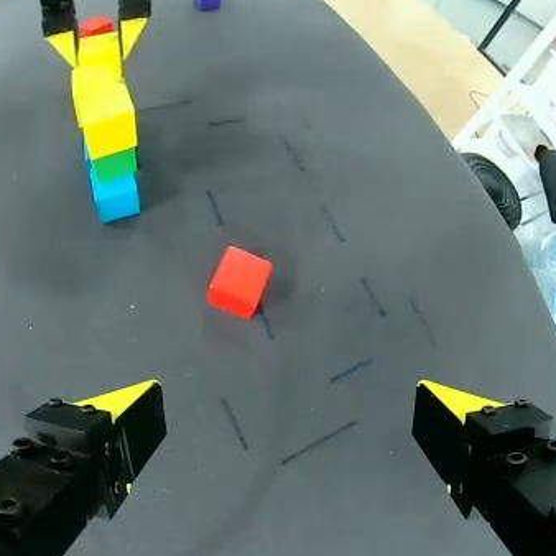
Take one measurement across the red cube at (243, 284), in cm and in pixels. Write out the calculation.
Real size ≈ 2.9 cm
Edges: (216, 273), (262, 292)
Size in pixels = sqrt((262 - 216)^2 + (292 - 273)^2) = 50 px
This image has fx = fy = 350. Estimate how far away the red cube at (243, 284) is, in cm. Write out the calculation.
Depth = focal length * real size / size in pixels = 350 * 2.9 / 50 = 20.3 cm
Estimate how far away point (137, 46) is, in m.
0.31
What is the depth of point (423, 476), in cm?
20.9
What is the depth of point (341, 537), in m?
0.18
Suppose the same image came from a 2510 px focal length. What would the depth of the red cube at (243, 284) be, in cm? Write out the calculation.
Depth = focal length * real size / size in pixels = 2510 * 2.9 / 50 = 145.6 cm
